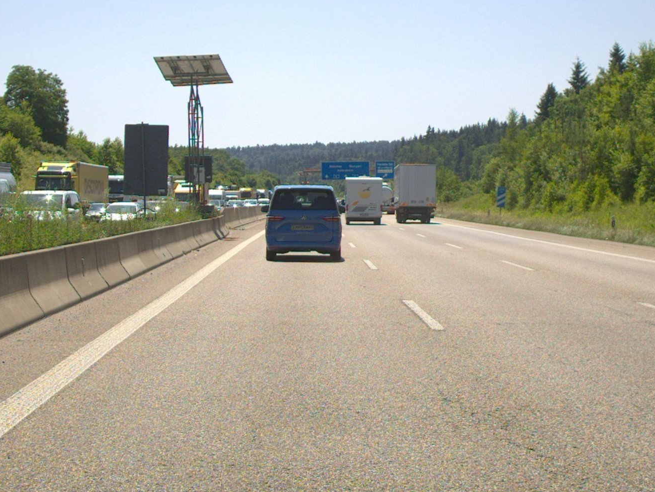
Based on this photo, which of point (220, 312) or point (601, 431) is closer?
point (601, 431)

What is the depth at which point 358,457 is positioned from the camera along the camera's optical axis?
32.8 ft

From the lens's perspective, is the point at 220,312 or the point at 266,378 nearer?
the point at 266,378

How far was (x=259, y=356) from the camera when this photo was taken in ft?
52.8

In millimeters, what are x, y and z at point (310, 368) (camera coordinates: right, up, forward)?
(-145, -1060, 14958)

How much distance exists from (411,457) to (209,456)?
1.18 metres

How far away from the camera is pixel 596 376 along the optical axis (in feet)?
48.3

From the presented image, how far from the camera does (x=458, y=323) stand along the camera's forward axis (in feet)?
66.3

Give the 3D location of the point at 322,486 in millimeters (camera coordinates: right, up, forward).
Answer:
(-25, -1248, 8981)

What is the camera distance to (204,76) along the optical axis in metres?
71.8

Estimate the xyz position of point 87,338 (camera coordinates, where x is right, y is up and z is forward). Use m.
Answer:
(-2.47, -0.95, 17.68)

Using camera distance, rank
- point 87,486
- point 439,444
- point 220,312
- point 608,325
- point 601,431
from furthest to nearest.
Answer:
point 220,312, point 608,325, point 601,431, point 439,444, point 87,486

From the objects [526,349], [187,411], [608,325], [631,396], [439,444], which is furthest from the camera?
[608,325]

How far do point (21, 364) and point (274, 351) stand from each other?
2614 mm

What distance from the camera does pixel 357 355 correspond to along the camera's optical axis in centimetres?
1627

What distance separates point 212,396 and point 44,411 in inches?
55.6

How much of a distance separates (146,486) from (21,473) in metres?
0.86

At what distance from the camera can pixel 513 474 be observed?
938cm

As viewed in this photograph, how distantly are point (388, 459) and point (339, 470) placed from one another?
43cm

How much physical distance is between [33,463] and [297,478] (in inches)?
61.1

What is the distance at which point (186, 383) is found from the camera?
1374cm

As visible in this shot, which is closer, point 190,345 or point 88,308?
point 190,345

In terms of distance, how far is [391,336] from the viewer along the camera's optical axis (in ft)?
60.2
